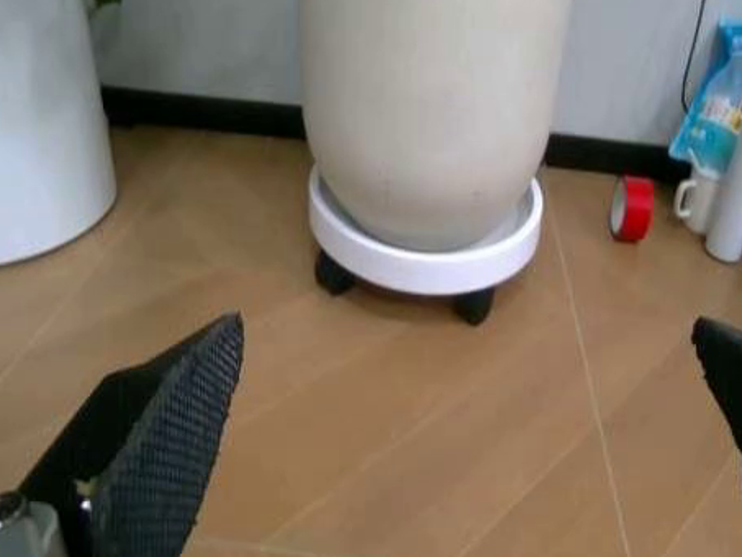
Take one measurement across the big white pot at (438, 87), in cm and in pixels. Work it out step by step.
Actual size ≈ 35.1 cm
Opposite edges: (303, 87), (556, 87)
Apparent size = 556 - 303 = 253 px
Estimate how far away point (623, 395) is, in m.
0.756
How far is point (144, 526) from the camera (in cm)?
7.7
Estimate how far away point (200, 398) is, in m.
0.094
